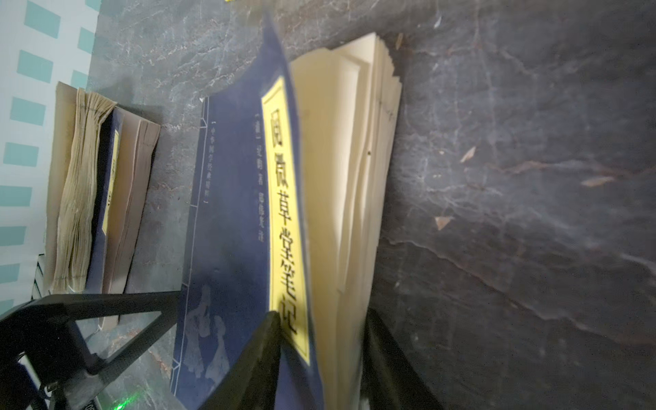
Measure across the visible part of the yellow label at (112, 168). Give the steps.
Actual size: about 9.3 cm
Edge pixels: (104, 233), (118, 132)
Size in pixels = sqrt((118 - 104)^2 + (233 - 132)^2) = 102 px
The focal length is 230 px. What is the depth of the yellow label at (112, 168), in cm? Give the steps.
Depth = focal length * actual size / size in pixels = 230 * 9.3 / 102 = 21.0 cm
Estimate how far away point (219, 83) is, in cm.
15.9
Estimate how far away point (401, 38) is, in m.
0.097
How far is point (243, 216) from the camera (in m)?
0.128
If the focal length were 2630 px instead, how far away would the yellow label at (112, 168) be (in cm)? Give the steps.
Depth = focal length * actual size / size in pixels = 2630 * 9.3 / 102 = 239.8 cm
